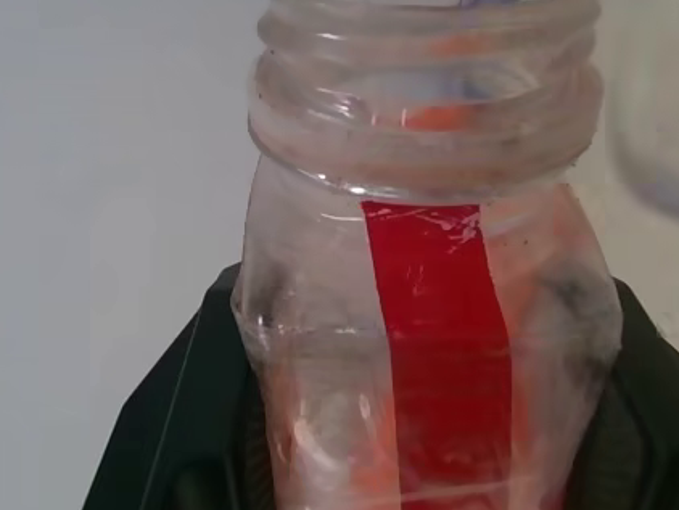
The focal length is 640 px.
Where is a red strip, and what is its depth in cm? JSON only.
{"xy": [438, 298], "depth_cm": 6.5}
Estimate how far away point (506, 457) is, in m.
0.066
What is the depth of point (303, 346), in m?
0.065
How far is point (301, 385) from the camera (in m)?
0.066
